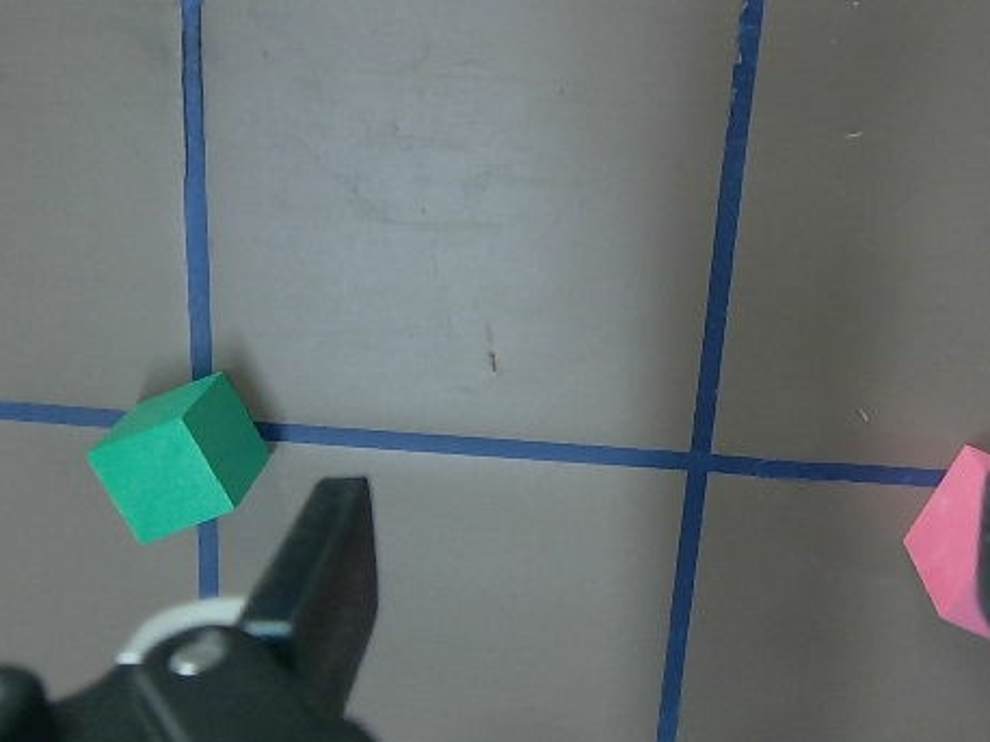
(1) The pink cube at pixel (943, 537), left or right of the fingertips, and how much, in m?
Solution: right: 0.14 m
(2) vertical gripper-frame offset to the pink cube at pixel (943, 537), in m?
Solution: down: 0.15 m
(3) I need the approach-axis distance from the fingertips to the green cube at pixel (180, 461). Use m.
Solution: 0.25 m
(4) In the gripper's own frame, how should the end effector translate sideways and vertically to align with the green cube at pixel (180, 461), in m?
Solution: left: 0.20 m, down: 0.11 m
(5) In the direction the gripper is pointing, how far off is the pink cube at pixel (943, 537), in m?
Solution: 0.28 m
